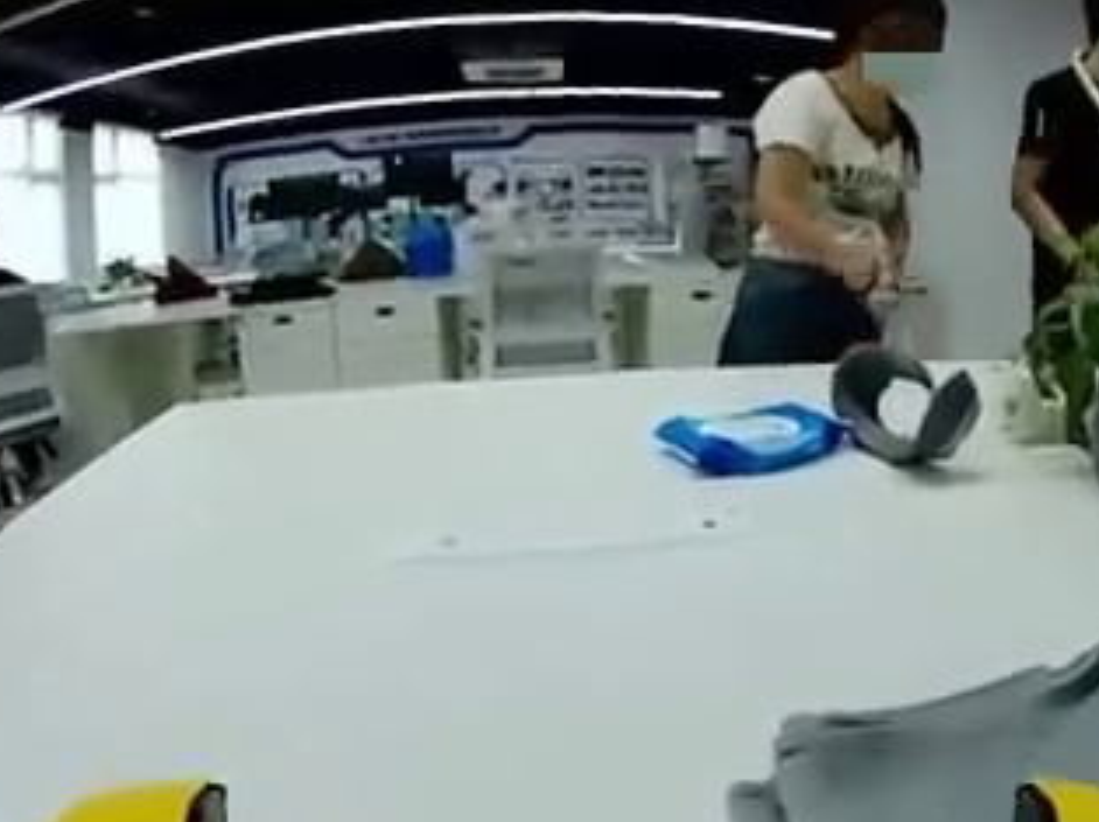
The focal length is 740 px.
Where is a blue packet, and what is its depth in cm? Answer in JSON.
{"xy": [782, 435], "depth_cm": 73.5}
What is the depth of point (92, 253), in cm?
468.2
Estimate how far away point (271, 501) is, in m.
0.63
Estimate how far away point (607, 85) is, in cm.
552.3
